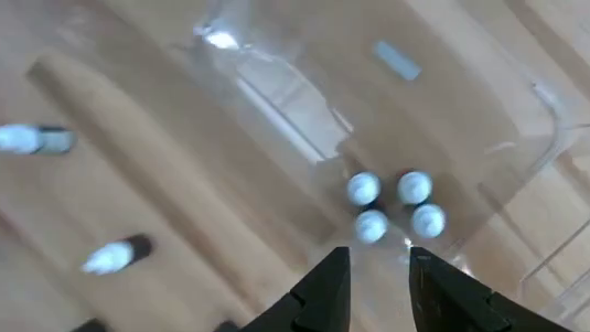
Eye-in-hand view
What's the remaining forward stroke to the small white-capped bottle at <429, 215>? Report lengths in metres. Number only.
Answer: 0.088
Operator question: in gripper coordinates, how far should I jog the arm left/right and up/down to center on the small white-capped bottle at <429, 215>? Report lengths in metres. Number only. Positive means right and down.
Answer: 0.034, 0.023
